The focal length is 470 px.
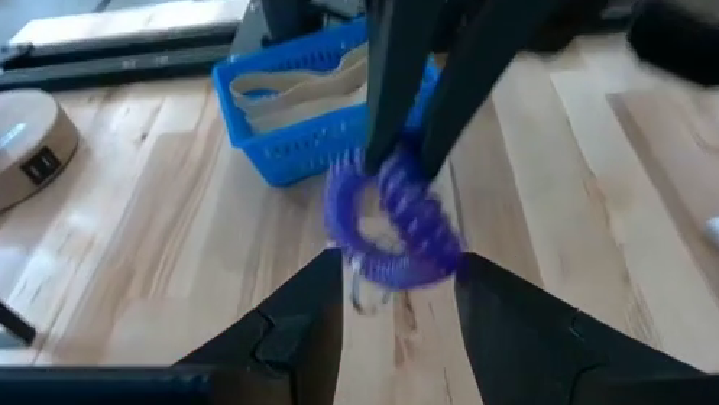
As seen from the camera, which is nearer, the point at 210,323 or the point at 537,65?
the point at 210,323

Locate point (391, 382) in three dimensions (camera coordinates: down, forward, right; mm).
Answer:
(95, 248, 17)

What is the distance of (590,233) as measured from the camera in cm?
29.3

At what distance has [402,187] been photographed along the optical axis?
0.093m

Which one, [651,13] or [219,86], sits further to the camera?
[219,86]

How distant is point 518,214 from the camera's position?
1.018 feet

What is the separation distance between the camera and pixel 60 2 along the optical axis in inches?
100.80

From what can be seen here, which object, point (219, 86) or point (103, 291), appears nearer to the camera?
point (103, 291)

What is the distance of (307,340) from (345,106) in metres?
0.293

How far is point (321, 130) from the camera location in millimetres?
328

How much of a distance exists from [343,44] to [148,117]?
0.200 m

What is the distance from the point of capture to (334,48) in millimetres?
420

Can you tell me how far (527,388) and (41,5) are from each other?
327.9cm

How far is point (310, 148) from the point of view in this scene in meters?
0.336

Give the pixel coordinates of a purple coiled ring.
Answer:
(388, 229)

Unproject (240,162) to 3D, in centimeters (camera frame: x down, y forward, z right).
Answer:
(-3.3, 38.3, -9.7)

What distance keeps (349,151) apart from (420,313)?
0.443ft

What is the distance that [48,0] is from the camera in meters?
2.601
